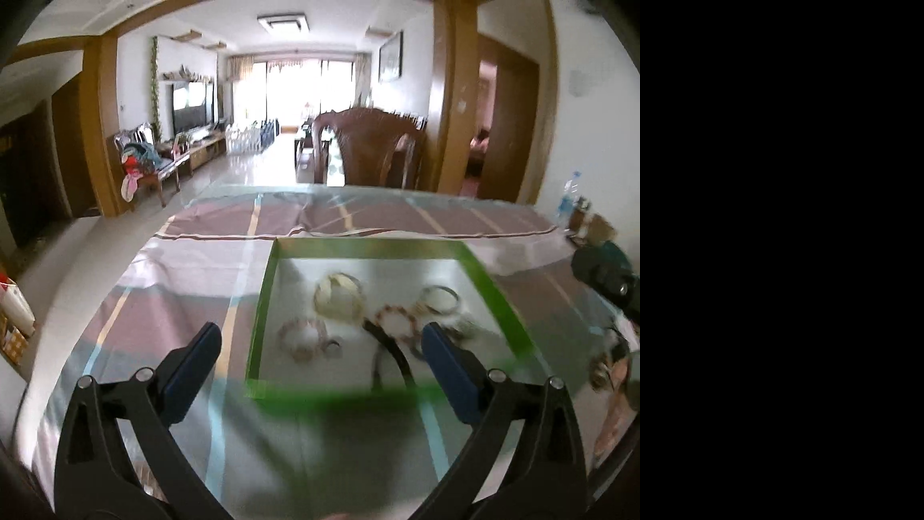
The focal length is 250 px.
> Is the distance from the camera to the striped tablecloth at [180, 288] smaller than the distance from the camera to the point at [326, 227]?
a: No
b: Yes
b
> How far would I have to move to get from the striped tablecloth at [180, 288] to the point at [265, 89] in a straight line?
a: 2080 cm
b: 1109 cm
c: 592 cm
c
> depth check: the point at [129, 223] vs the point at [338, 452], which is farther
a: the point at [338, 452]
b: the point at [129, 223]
b
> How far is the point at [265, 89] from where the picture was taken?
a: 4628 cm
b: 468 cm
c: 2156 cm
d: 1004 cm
b
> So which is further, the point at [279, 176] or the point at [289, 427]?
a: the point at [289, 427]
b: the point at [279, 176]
b
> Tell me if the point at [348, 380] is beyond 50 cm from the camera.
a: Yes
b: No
b
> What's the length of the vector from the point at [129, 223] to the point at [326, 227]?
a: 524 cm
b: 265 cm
b
